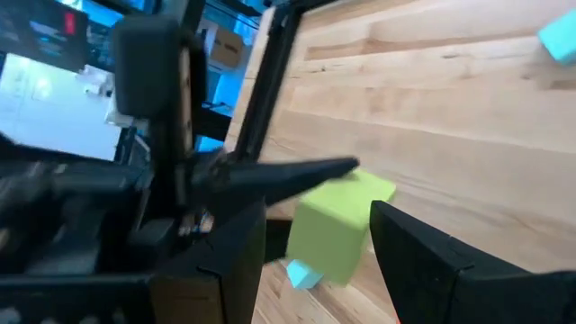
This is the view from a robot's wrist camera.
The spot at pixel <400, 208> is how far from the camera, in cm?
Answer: Depth: 30.2 cm.
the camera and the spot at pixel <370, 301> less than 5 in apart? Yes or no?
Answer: No.
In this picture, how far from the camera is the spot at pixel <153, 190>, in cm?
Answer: Maybe 13.2 cm.
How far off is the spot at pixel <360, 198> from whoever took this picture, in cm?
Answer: 13.1 cm or so.
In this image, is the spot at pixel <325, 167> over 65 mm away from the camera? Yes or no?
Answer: Yes.
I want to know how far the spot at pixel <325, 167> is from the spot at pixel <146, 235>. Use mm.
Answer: Around 85 mm, point to point.
